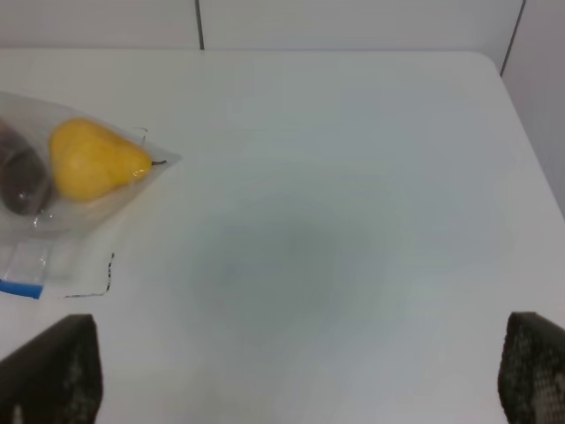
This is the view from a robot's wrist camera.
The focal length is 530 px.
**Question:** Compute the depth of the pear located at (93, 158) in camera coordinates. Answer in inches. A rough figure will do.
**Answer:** roughly 19 in

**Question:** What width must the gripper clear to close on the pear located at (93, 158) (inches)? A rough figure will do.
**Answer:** roughly 3 in

